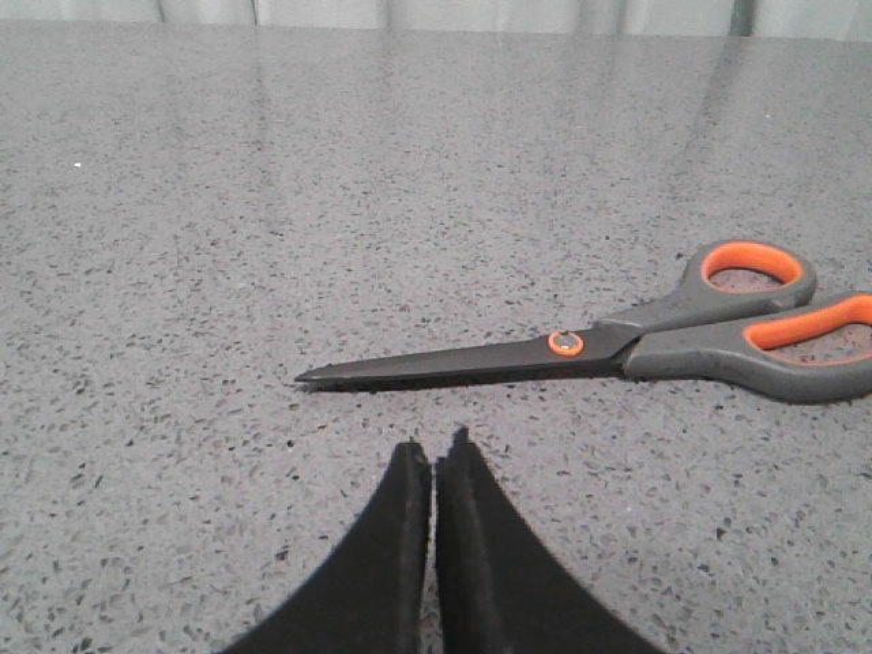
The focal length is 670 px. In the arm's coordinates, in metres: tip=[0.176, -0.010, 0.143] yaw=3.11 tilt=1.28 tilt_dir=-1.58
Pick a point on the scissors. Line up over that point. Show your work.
Scissors: at (613, 348)
Spot straight below the gripper: (436, 624)
Gap right in the image ≈ 0.055 m
Gap up in the image ≈ 0.084 m
Image right, in the arm's axes = (cos(yaw), sin(yaw)) = (cos(3.11), sin(3.11)) = (-1.000, 0.032)
Image up, in the arm's axes = (-sin(yaw), cos(yaw)) = (-0.032, -1.000)
Move = gap right * image right + gap up * image up = 0.055 * (-1.000, 0.032) + 0.084 * (-0.032, -1.000) = (-0.058, -0.082) m
Target = tip + move = (0.176, -0.010) + (-0.058, -0.082) = (0.118, -0.092) m
Length of the move = sqrt((-0.058)^2 + (-0.082)^2) = 0.100 m
Lined up before the move (within 0.02 m)? 0.100 >= 0.02, so no
